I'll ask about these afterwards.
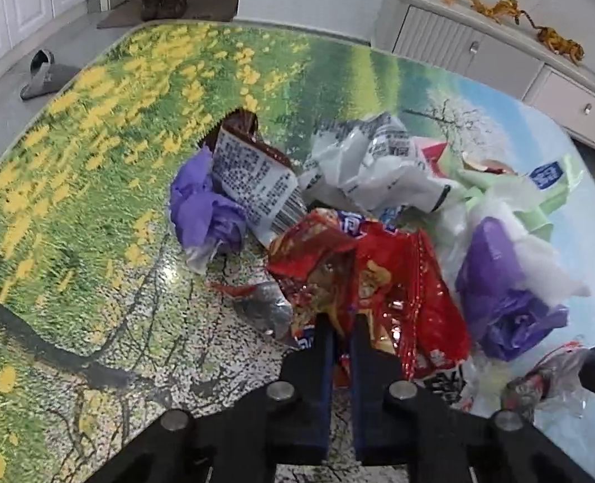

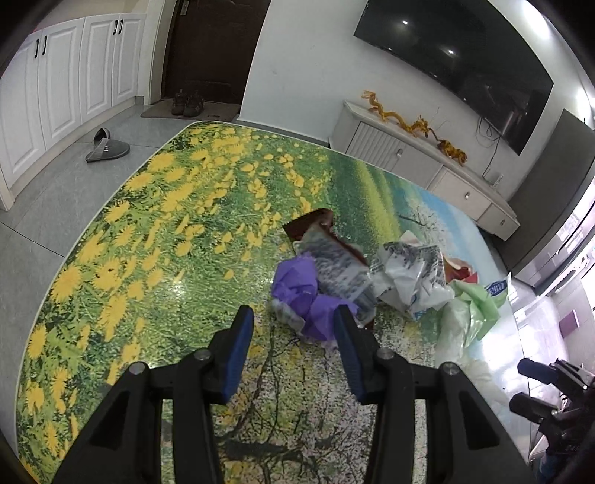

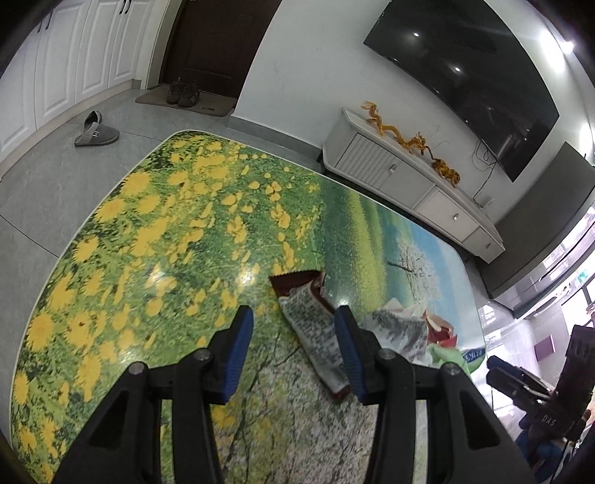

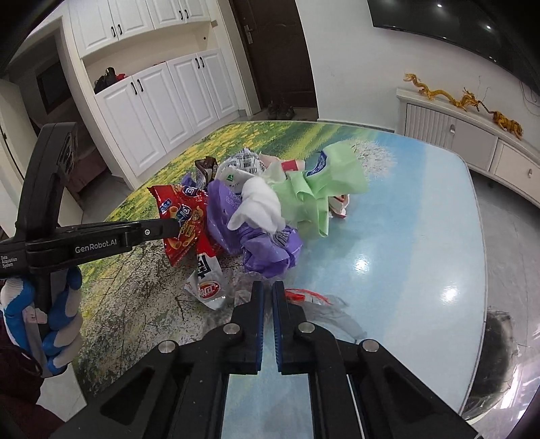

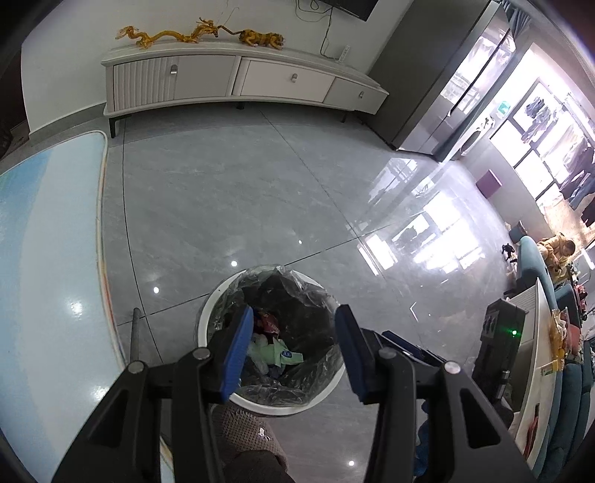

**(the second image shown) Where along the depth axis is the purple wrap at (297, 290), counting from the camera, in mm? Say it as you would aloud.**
one hundred thirty-six millimetres

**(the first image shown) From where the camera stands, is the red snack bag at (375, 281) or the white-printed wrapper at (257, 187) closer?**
the red snack bag

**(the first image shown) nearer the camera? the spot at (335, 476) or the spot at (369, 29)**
the spot at (335, 476)

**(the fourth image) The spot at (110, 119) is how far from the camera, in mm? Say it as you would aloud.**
one thousand fifty-six millimetres

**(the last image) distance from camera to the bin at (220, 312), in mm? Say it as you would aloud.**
three hundred twenty millimetres

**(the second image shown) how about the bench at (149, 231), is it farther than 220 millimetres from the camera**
no

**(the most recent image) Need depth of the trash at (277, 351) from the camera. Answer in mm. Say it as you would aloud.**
four hundred thirty-two millimetres

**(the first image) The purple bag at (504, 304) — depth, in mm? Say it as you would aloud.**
one hundred twenty-five millimetres

